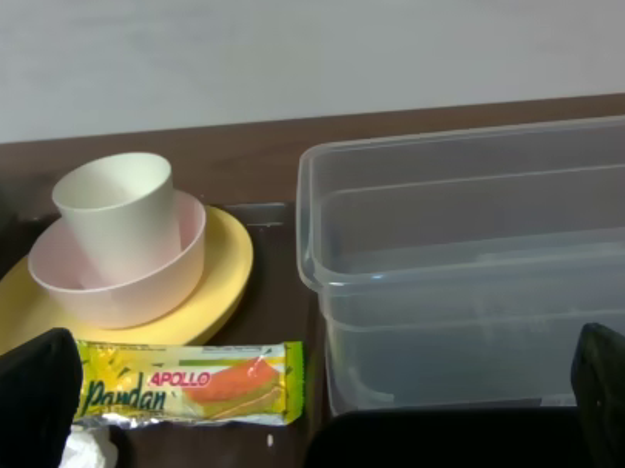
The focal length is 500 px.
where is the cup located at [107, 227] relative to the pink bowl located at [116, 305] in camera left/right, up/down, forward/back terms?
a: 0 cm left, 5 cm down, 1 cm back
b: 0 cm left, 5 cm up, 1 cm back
b
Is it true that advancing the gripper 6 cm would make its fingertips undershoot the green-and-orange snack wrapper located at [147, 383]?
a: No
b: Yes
b
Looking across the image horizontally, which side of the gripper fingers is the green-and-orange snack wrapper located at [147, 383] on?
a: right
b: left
b
